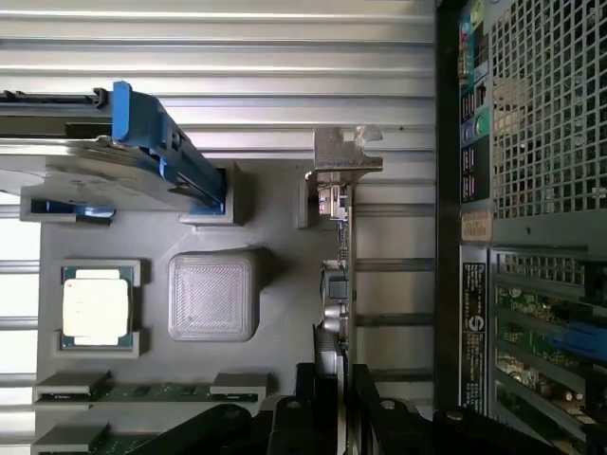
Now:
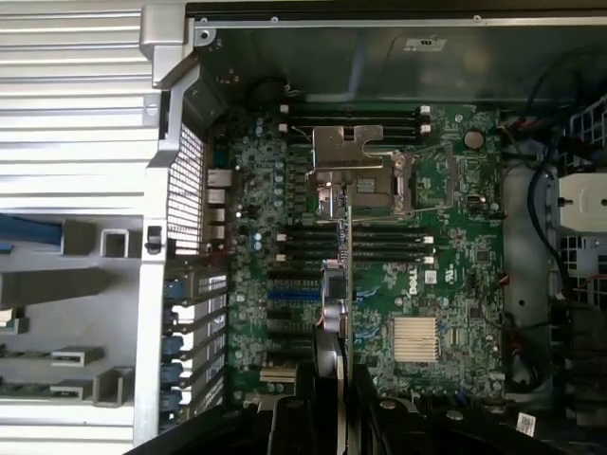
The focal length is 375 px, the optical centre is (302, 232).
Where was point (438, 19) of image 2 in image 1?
out of view
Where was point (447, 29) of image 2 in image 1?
out of view
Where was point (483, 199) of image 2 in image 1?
out of view
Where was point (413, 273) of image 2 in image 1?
out of view
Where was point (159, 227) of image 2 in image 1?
out of view
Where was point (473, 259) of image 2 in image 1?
out of view
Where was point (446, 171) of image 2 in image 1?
out of view
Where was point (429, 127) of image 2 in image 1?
out of view
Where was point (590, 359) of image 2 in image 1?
out of view
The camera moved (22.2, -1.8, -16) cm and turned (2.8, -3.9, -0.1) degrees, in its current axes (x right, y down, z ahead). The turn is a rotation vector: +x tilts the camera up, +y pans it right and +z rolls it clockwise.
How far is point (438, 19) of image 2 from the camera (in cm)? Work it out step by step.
In image 1: out of view, so can't triangulate
Estimated depth ≈ 25.8 cm
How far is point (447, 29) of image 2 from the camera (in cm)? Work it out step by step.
In image 1: out of view, so can't triangulate
Estimated depth ≈ 26.4 cm
